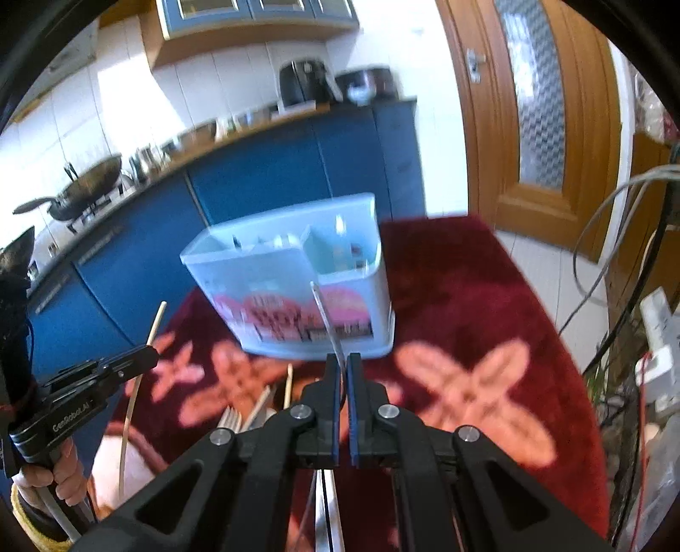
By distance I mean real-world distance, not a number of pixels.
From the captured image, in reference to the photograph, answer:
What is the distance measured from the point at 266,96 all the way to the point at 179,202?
953 mm

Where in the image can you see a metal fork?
(325, 314)

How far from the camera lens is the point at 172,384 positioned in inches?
10.85

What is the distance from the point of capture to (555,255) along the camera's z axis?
1.07 m

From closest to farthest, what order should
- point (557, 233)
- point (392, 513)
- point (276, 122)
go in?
point (392, 513), point (276, 122), point (557, 233)

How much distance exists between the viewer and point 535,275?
1018 mm

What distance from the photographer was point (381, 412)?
0.251 feet

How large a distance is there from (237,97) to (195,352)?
1270 millimetres

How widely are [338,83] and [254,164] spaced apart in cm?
84.1

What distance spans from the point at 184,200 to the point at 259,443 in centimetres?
70.6

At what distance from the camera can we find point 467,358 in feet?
0.75

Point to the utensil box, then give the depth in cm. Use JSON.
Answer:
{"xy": [293, 289], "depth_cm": 21.4}

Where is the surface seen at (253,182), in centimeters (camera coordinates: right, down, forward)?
(-26.7, -33.9, 70.5)

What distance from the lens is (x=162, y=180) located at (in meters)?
0.50

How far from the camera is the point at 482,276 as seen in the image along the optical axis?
0.31 meters

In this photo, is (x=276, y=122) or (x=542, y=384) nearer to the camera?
(x=542, y=384)

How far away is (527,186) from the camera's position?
1.04 meters

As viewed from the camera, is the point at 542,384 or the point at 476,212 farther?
the point at 476,212

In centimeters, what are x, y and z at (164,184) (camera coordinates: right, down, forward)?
(-45.2, -28.2, 51.0)
